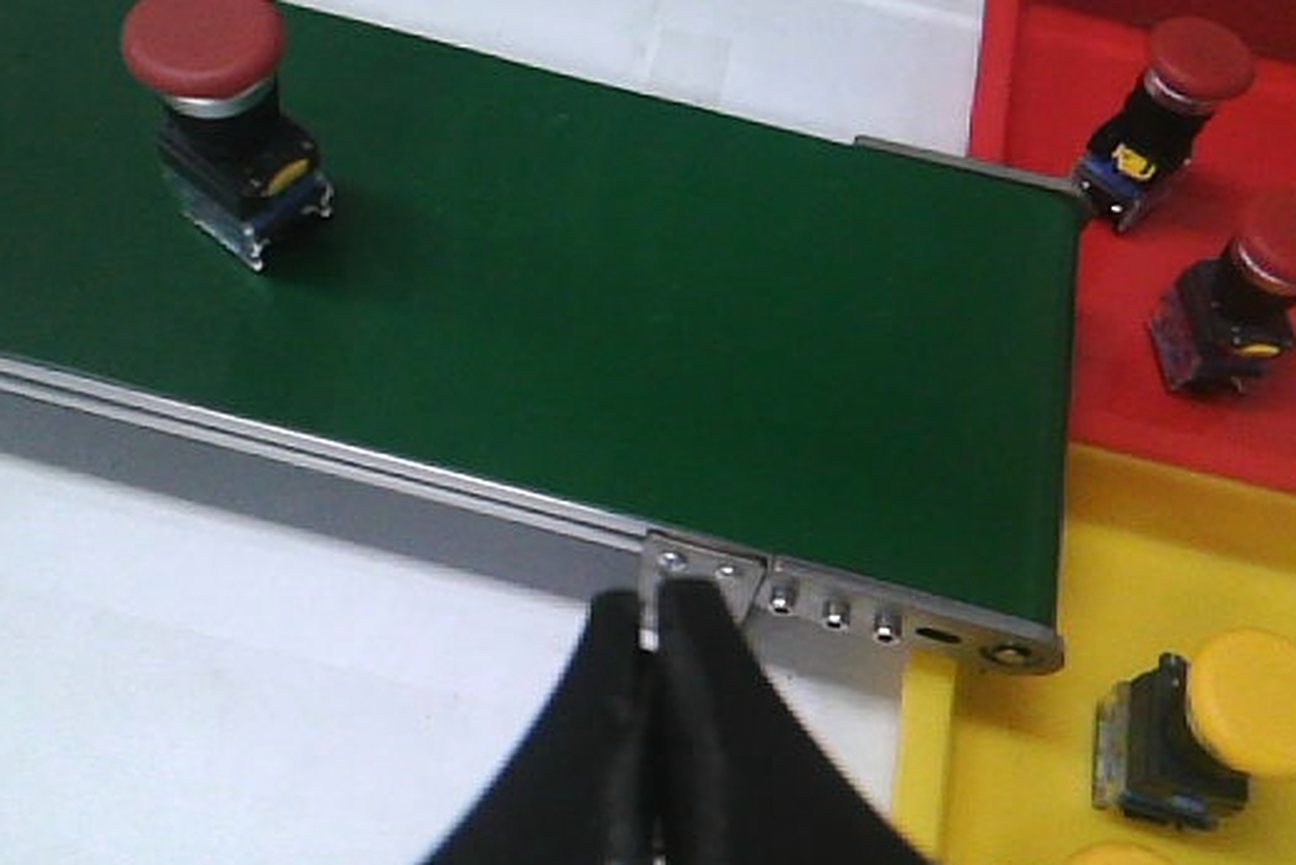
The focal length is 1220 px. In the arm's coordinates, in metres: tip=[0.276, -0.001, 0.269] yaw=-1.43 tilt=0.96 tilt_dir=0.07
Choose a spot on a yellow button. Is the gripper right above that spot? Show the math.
Yellow button: pixel (1259, 699)
Spot straight below the gripper: below the picture
Offset right in the picture ≈ 0.165 m
Offset up in the picture ≈ 0.061 m
Picture right, in the arm's axes = (cos(yaw), sin(yaw)) = (cos(-1.43), sin(-1.43)) = (0.140, -0.990)
Picture up, in the arm's axes = (-sin(yaw), cos(yaw)) = (0.990, 0.140)
Move = offset right × picture right + offset up × picture up = 0.165 × (0.140, -0.990) + 0.061 × (0.990, 0.140) = (0.083, -0.155) m
Goal = tip + move = (0.276, -0.001) + (0.083, -0.155) = (0.359, -0.156) m
Distance to move = √(0.083² + (-0.155)²) = 0.176 m
Lined up (within 0.02 m)? 0.176 ≥ 0.02, so no
